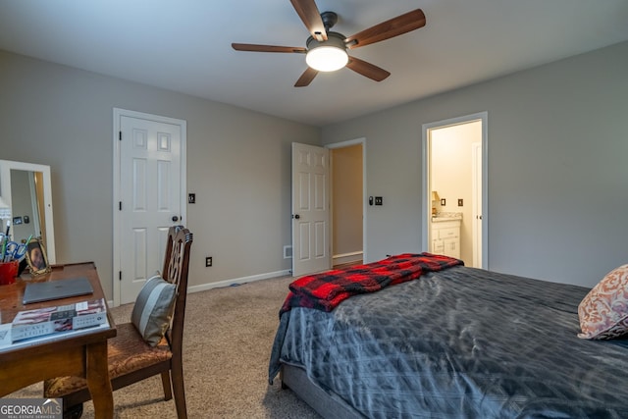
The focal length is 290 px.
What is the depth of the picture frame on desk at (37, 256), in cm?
150.1
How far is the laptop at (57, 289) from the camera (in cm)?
119.8
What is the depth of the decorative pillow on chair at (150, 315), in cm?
138.8
